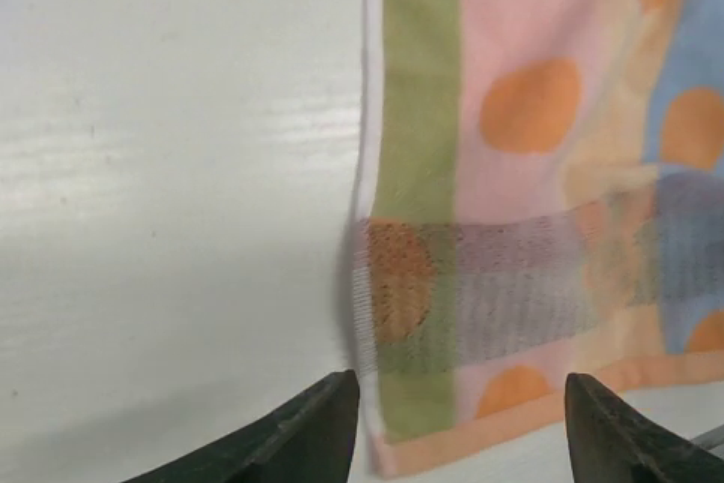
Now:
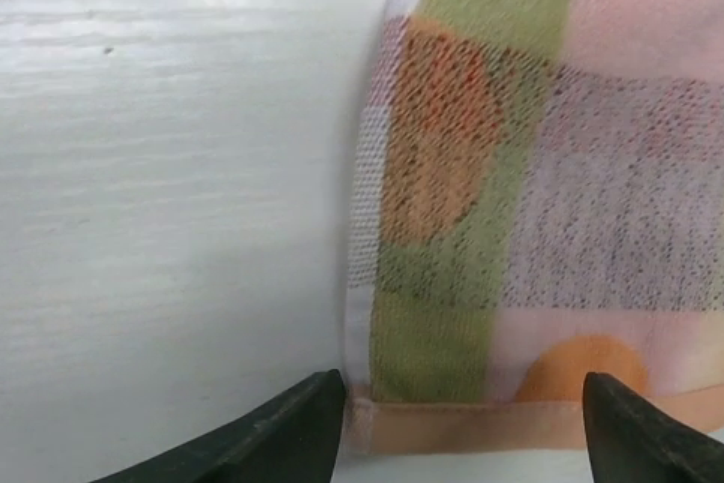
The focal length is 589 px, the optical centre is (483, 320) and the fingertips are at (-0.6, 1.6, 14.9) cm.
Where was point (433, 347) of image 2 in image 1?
[419, 400]
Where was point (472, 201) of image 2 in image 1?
[426, 310]
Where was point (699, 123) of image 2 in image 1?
[557, 239]
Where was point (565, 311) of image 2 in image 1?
[494, 359]
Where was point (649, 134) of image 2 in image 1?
[532, 254]
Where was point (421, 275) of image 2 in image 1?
[404, 359]
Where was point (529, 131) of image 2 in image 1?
[450, 264]
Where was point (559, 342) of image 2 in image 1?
[494, 378]
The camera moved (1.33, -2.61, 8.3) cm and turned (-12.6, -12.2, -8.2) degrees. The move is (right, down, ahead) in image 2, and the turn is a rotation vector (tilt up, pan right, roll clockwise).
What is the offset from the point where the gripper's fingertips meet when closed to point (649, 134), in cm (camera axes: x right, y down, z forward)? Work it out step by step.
Match in image 1: (532, 254)
Lens distortion: too large to triangulate
Depth ~ 14.6 cm
Right of the camera = (x - centre x) * depth / focal length = (649 - 483) * 14.6 / 589 = 4.1 cm
Down from the camera = (y - centre y) * depth / focal length = (134 - 320) * 14.6 / 589 = -4.6 cm
Offset = (right, down, depth) - fingertips = (4.1, -4.6, 14.6) - (-0.6, 1.6, 14.9) = (4.7, -6.2, -0.3) cm
Would the fingertips close on that exact spot? no
